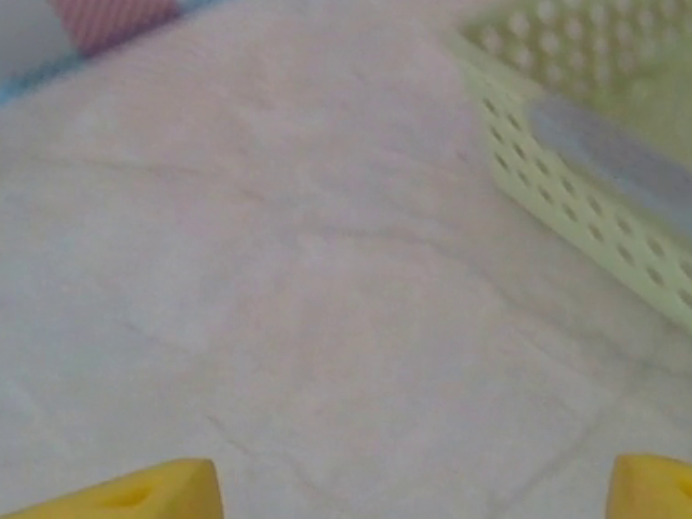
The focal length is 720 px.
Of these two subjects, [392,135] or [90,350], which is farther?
[392,135]

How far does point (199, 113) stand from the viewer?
17.33 inches

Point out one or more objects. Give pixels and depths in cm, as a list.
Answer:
- green basket (683, 213): 19.0 cm

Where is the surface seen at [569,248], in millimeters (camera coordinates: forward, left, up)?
(294, -94, 5)

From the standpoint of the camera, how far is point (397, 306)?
0.977 ft

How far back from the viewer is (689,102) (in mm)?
330

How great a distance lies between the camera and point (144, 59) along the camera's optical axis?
0.506m

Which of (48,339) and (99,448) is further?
(48,339)

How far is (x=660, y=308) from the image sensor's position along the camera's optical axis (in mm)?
257

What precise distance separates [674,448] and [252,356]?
6.45 inches

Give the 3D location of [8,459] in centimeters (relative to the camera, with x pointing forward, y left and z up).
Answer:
(29.7, 13.3, -7.9)

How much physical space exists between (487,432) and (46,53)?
0.479m

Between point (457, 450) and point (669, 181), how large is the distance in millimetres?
115

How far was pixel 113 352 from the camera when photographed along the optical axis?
12.67 inches

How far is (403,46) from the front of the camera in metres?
0.435

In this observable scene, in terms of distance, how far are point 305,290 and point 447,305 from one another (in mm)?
65

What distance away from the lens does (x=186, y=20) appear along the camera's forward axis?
0.533m

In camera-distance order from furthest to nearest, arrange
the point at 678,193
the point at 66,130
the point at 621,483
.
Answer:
1. the point at 66,130
2. the point at 678,193
3. the point at 621,483
